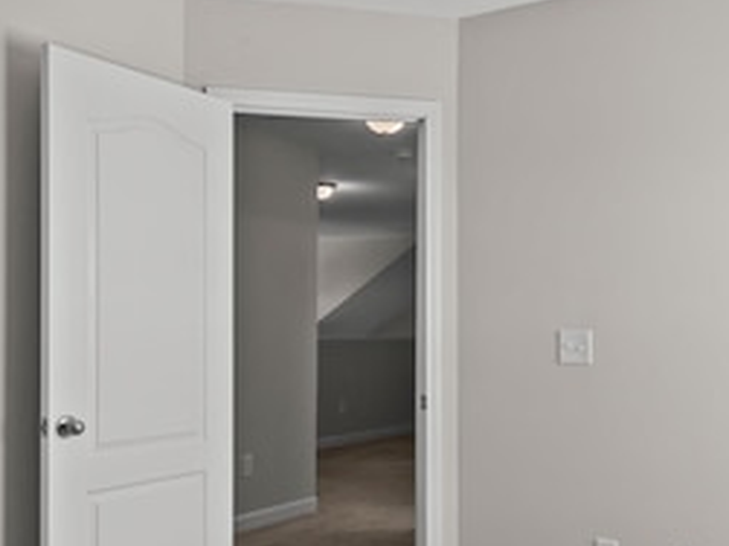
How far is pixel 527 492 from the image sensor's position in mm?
3690

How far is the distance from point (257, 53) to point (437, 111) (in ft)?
2.30

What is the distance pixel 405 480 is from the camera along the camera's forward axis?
756 cm

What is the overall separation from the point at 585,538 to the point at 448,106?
167 centimetres

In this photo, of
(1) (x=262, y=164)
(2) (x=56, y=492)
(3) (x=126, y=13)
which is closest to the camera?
(2) (x=56, y=492)

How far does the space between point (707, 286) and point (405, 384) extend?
25.1 feet

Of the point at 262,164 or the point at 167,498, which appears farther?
the point at 262,164

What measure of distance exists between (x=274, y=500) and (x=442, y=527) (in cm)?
247

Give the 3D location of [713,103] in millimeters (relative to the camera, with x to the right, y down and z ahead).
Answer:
(1148, -557, 3335)

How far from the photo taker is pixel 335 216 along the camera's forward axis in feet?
29.4

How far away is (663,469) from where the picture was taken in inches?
133

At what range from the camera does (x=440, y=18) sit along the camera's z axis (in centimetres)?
391

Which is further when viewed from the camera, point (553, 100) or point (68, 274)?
point (553, 100)

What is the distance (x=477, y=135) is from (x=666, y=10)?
0.81 meters

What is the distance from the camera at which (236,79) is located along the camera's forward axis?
3.77m

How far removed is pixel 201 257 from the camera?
3.52 m

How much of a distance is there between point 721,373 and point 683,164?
705 millimetres

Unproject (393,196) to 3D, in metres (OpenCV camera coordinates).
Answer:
(0.24, -0.60, 8.02)

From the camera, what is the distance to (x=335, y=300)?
31.9ft

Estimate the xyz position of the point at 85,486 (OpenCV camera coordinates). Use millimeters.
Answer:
(-824, 636, 3062)

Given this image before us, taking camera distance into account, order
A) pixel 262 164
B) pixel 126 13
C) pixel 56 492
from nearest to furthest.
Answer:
pixel 56 492 → pixel 126 13 → pixel 262 164

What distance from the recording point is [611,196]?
3.54m

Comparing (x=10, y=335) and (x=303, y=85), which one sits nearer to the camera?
(x=10, y=335)
